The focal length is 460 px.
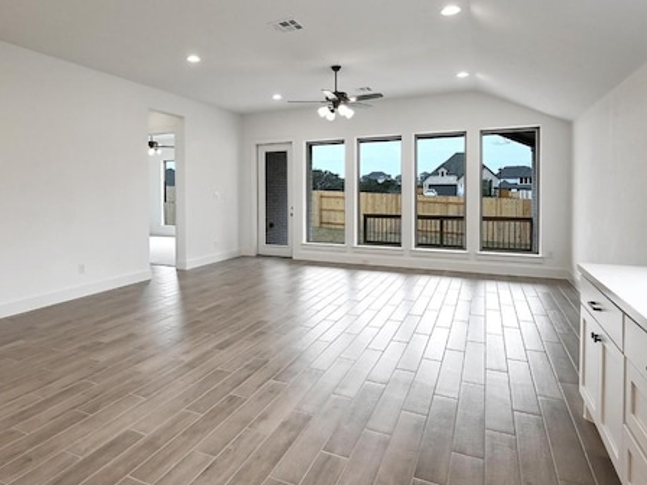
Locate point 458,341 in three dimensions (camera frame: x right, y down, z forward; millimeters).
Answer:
(1140, 850, 4062)

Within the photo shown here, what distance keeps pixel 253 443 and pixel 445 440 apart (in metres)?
0.98

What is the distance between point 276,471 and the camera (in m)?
2.06

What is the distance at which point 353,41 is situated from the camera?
4915mm

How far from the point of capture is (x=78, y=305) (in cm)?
504

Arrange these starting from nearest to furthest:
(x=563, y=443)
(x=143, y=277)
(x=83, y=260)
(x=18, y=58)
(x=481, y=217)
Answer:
(x=563, y=443)
(x=18, y=58)
(x=83, y=260)
(x=143, y=277)
(x=481, y=217)

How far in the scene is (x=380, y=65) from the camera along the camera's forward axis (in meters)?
5.90

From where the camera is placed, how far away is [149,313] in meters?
4.71

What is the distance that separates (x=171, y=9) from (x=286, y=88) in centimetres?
324

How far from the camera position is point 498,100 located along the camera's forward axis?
300 inches

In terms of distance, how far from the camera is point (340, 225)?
29.2 ft

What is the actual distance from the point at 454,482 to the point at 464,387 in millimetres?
1098

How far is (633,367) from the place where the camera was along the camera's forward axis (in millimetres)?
1858

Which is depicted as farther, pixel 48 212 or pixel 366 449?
pixel 48 212

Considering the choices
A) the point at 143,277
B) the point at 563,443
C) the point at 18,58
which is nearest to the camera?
the point at 563,443

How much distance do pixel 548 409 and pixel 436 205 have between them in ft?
18.7

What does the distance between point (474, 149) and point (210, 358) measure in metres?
6.02

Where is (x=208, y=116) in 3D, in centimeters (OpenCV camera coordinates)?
(-211, -230, 817)

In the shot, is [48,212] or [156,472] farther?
[48,212]

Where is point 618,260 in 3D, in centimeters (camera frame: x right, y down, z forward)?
(261, 16, 440)

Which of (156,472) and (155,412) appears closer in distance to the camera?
(156,472)

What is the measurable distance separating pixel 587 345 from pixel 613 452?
2.27 ft

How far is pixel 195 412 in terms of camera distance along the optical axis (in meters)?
2.59
